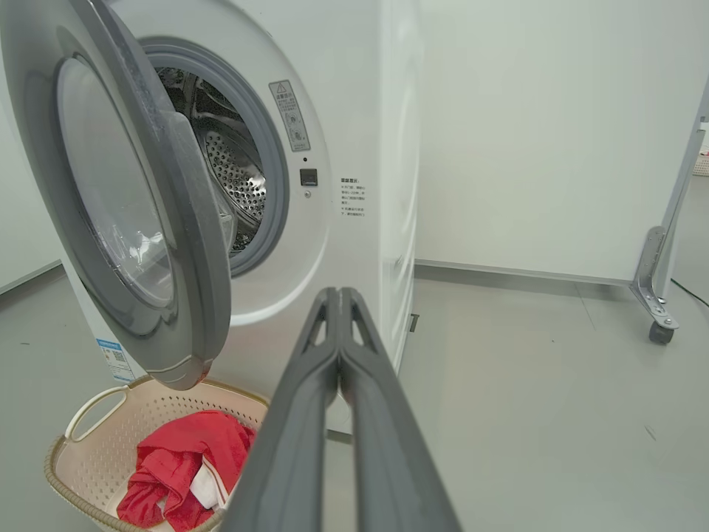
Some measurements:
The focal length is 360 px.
<question>Quick one: depth of point (452,65)? Use inches. Number only.</question>
<answer>34.8</answer>
<question>Given the white partition at (657,318) and point (651,465), return the one farther from the camera.</question>
<answer>white partition at (657,318)</answer>
<question>If I'm looking through this camera, how far away is point (496,86)? Use inches. Number only.</question>
<answer>34.8</answer>
<question>Tell me the distance from the camera to point (576,185). Use inches. Number only.</question>
<answer>37.2</answer>
